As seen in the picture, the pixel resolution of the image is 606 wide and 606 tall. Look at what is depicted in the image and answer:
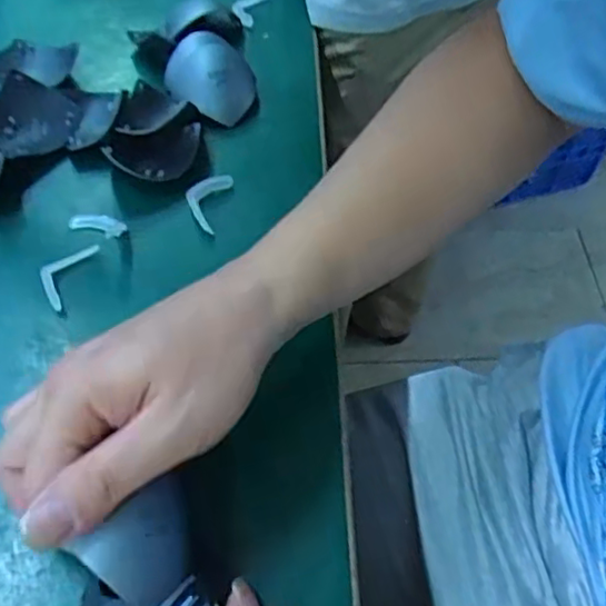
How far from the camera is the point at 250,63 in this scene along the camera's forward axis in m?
0.510

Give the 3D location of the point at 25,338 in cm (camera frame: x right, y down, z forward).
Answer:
(-15.2, 1.9, 37.9)

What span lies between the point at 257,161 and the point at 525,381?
9.58 inches

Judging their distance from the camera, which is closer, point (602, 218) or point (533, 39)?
point (533, 39)

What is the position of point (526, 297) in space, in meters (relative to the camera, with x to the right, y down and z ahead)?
(0.400, -0.010, 1.233)

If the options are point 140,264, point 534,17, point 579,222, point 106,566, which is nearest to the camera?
point 106,566

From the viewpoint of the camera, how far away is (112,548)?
0.262m

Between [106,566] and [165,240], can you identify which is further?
[165,240]

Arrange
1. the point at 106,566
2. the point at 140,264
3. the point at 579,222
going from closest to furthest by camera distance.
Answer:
the point at 106,566 < the point at 140,264 < the point at 579,222

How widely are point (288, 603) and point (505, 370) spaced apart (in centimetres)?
27.7

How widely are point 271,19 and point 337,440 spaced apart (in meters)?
0.378

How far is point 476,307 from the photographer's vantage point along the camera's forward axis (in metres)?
1.204

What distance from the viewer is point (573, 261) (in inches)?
49.54

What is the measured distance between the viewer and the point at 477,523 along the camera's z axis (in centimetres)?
44.3

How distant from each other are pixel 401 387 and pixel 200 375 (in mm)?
281

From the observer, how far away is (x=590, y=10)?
30.2 centimetres

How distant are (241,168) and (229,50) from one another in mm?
100

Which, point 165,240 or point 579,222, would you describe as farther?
point 579,222

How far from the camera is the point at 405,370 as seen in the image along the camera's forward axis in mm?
1189

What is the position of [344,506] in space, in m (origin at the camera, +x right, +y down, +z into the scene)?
(0.020, 0.098, 0.336)

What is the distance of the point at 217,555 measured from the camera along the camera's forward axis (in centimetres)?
31.0

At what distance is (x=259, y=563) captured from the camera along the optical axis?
0.315 meters

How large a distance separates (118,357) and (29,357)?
0.400 feet
